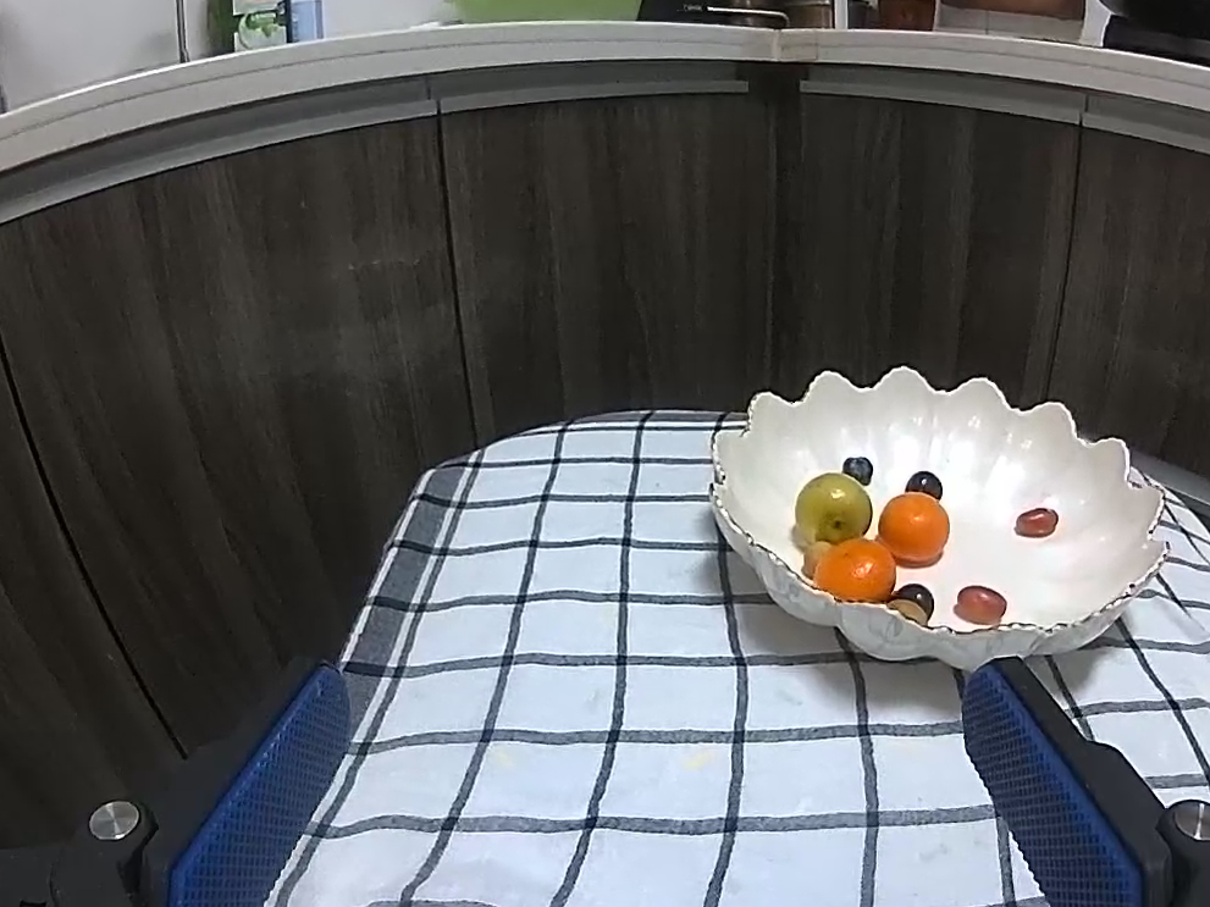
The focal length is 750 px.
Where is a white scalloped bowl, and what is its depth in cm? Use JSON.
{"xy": [1000, 459], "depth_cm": 50.7}
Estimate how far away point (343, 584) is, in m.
0.68
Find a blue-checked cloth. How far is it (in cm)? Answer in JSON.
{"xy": [653, 894], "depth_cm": 26.5}
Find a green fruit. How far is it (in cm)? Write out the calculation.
Position in the image: (830, 508)
Endpoints: (795, 508), (872, 508)
Span in the image = 872 - 795 = 77 px
Physical span: about 4.8 cm
Depth = focal length * physical span / span in the image = 750 * 4.8 / 77 = 46.8 cm
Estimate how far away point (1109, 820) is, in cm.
6.5
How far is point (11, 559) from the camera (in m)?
0.44
